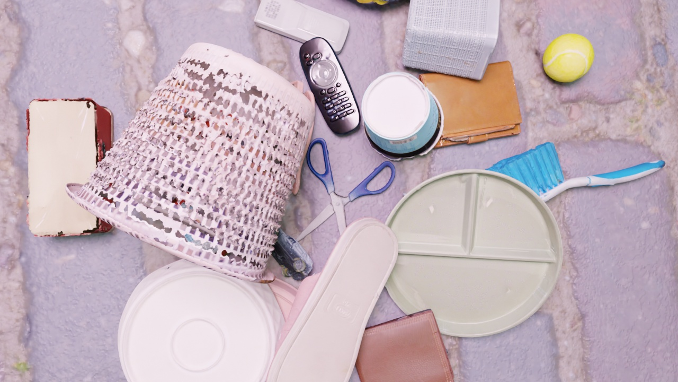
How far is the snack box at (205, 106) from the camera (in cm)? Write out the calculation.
Edges: (175, 115), (251, 115)
Physical size ≈ 9.8 cm
Apparent size = 251 - 175 = 76 px
Focal length ≈ 490 px
Distance = focal length · physical size / apparent size = 490 · 9.8 / 76 = 63.2 cm
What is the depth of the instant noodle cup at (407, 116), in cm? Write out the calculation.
Edges: (398, 72), (398, 160)
Physical size ≈ 11.1 cm
Apparent size = 160 - 72 = 88 px
Distance = focal length · physical size / apparent size = 490 · 11.1 / 88 = 61.8 cm
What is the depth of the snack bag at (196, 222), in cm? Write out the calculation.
Edges: (172, 196), (227, 255)
Physical size ≈ 10.5 cm
Apparent size = √((227 - 172)² + (255 - 196)²) = 81 px
Distance = focal length · physical size / apparent size = 490 · 10.5 / 81 = 63.5 cm
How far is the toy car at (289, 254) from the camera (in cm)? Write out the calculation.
Edges: (277, 233), (309, 275)
Physical size ≈ 6.9 cm
Apparent size = √((309 - 277)² + (275 - 233)²) = 53 px
Distance = focal length · physical size / apparent size = 490 · 6.9 / 53 = 63.8 cm
